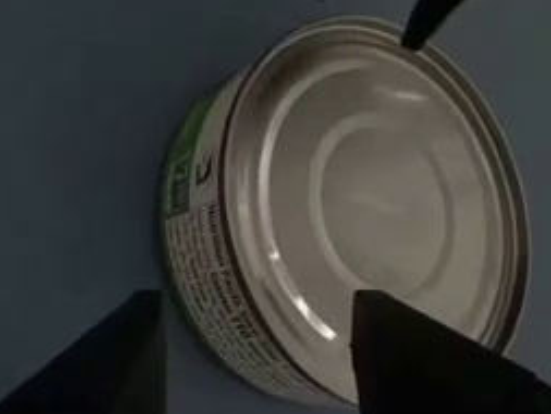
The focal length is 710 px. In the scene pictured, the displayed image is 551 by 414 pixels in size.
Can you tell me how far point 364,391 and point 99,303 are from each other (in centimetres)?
6.9

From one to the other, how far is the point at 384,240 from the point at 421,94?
35mm

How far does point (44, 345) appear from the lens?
5.45 inches

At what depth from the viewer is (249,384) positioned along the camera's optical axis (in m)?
0.164

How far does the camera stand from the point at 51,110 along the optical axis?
14.8 centimetres

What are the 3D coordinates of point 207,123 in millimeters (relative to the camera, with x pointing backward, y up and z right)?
(-144, 17, -14)

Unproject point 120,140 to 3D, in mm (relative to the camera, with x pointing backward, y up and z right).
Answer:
(-157, 15, -35)

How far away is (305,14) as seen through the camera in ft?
0.644

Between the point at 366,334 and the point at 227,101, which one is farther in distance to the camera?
the point at 227,101

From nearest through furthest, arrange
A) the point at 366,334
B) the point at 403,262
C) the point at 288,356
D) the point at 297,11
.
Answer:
1. the point at 366,334
2. the point at 288,356
3. the point at 403,262
4. the point at 297,11

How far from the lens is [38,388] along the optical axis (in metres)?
0.069

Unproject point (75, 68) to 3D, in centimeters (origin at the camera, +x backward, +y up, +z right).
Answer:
(-15.3, 3.1, -4.5)

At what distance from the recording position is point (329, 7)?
7.96 inches

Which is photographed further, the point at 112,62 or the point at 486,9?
the point at 486,9

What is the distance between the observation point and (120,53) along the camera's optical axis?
0.161 meters

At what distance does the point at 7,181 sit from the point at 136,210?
1.14 inches

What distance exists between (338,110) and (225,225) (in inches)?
1.47

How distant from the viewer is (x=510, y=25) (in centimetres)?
24.9

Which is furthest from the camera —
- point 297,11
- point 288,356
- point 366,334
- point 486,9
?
point 486,9

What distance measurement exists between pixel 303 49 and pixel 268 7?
5.0cm

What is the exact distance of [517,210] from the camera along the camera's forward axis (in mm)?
170

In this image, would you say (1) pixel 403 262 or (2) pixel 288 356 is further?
(1) pixel 403 262

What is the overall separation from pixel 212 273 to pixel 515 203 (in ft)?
0.251
